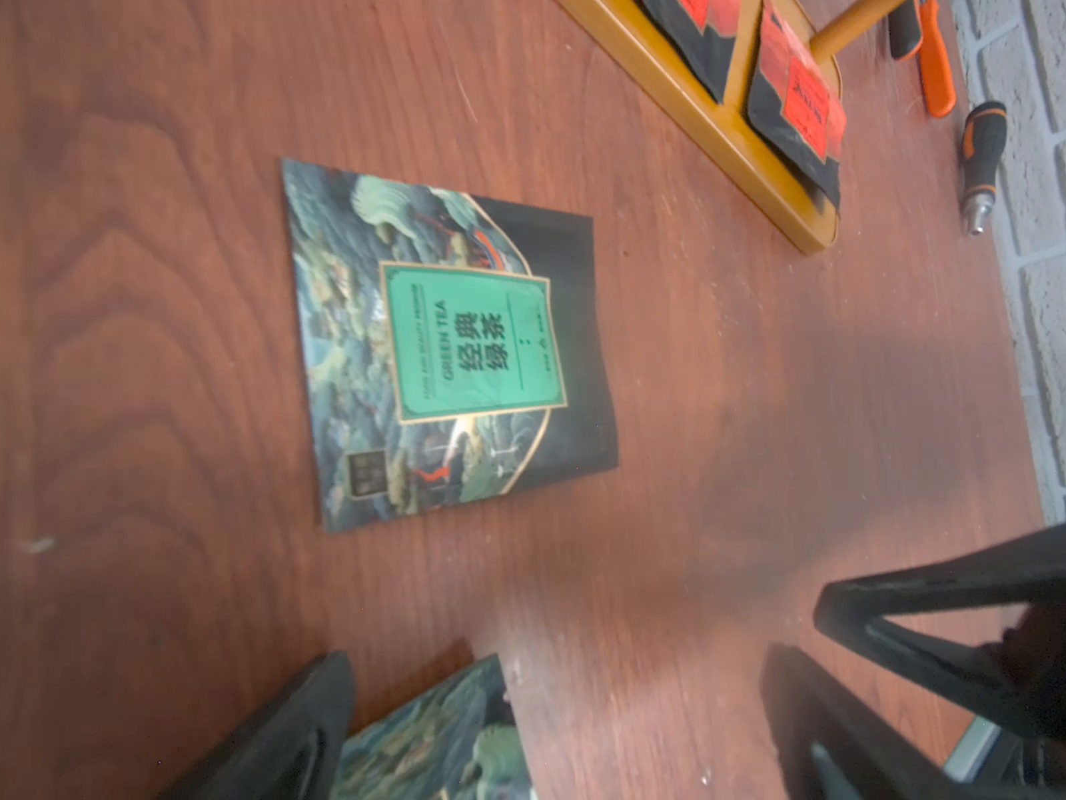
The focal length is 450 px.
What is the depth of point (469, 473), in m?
0.121
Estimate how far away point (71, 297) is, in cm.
8.3
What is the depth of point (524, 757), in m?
0.121
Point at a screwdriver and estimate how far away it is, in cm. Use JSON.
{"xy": [986, 121], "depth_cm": 45.6}
